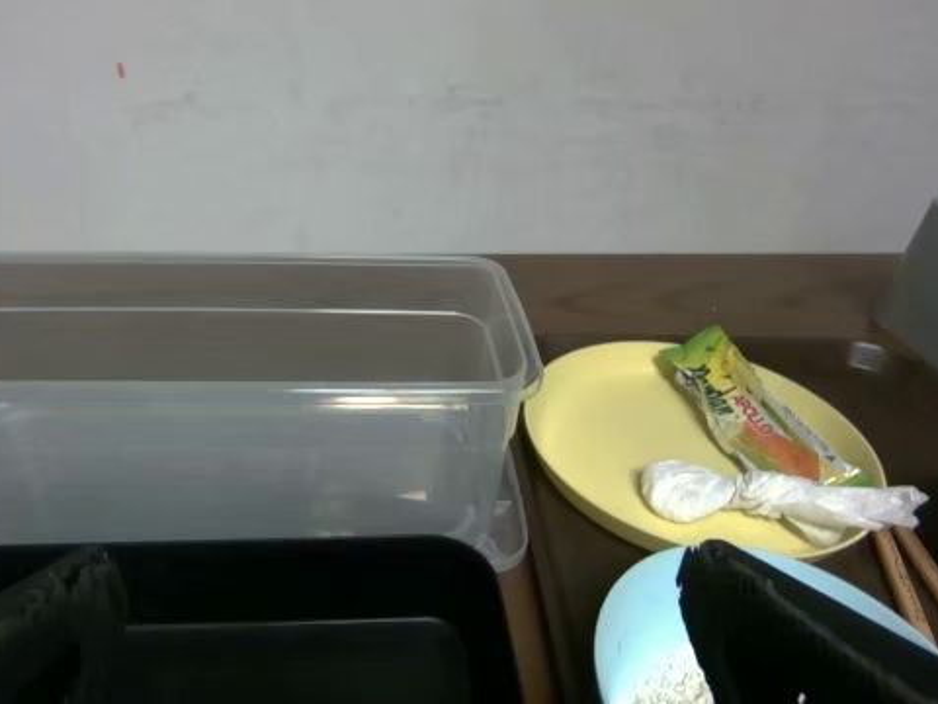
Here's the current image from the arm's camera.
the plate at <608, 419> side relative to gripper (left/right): right
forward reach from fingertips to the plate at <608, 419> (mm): 258
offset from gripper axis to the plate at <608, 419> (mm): 128 right, then 134 down
